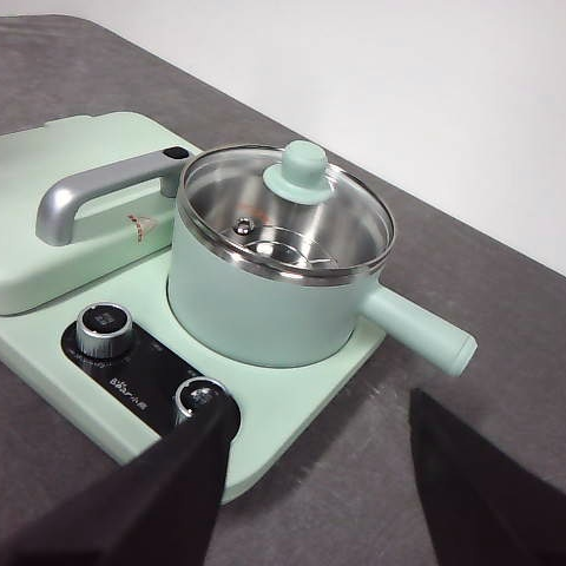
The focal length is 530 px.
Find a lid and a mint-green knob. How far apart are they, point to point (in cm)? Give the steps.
Lid: at (284, 211), depth ~ 40.4 cm
Mint-green knob: at (298, 179), depth ~ 35.9 cm
Difference across the image ~ 2.0 cm
Depth difference = 40.4 - 35.9 = 4.5 cm
Distance = sqrt(difference across the image**2 + depth difference**2) = sqrt(2.0**2 + 4.5**2) = 4.9 cm
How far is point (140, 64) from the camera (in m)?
0.860
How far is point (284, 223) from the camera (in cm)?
41.8
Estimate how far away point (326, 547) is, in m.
0.345
